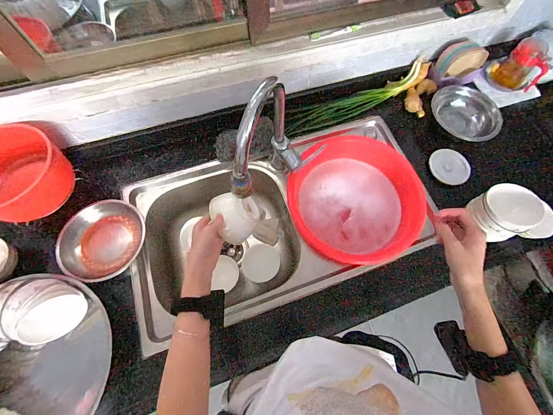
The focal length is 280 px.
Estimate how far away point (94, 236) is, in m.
0.605
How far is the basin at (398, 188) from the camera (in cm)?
76.6
